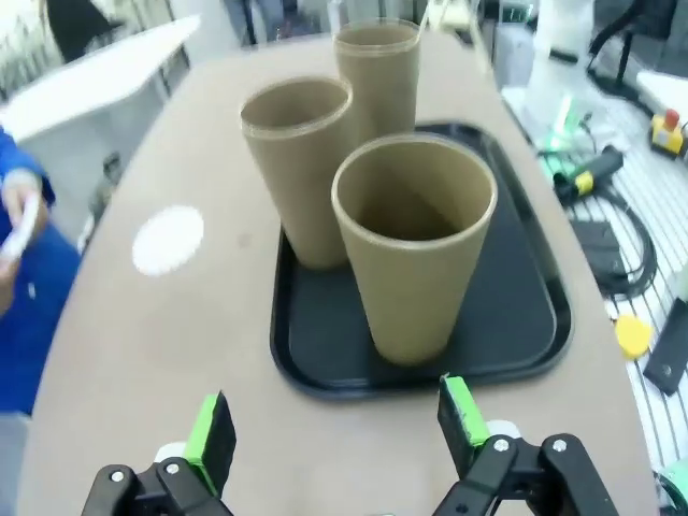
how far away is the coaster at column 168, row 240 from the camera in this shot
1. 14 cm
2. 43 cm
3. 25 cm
2.
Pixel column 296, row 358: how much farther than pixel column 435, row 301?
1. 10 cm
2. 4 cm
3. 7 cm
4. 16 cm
1.
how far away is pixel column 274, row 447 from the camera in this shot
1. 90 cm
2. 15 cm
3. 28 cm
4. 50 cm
3.
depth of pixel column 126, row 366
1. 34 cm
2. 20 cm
1.
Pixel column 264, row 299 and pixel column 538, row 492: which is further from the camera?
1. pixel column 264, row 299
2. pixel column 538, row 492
1.
